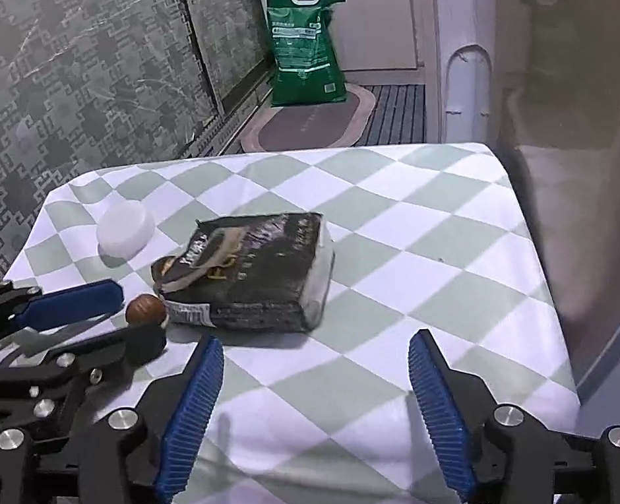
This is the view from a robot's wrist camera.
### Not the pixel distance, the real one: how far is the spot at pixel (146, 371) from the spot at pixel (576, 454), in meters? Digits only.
0.152

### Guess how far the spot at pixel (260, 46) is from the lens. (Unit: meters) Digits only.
1.403

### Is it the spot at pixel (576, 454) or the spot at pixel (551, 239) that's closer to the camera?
spot at pixel (576, 454)

